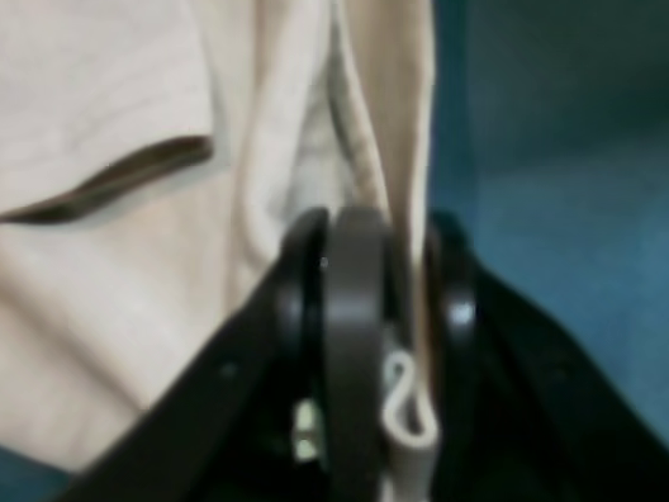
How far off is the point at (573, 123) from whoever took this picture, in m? 0.124
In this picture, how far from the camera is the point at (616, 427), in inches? 2.7
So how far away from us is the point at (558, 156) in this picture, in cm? 12.6
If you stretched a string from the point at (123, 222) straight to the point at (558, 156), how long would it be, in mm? 86
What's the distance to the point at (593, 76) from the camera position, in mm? 123
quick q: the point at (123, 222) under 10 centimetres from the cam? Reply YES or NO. NO
